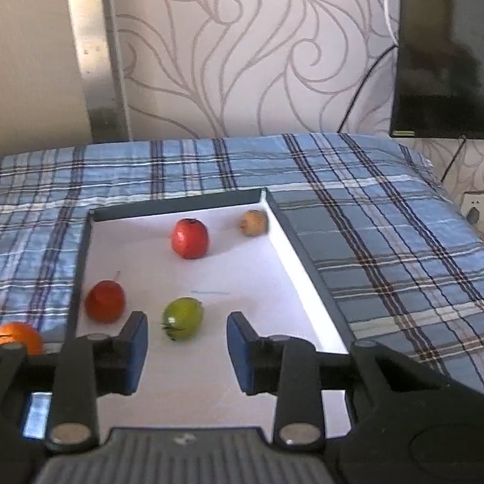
Question: Supposing the image were spun a quarter turn twice, would the small green fruit seen at <184, 314> lie to the left or right of the bigger orange seen at <17, 330>?
Answer: Left.

Question: Between the claim that the bigger orange seen at <17, 330> is further left than the small green fruit seen at <184, 314> and the claim that the small green fruit seen at <184, 314> is further left than the bigger orange seen at <17, 330>, which is correct, the second claim or the first claim?
Answer: The first claim.

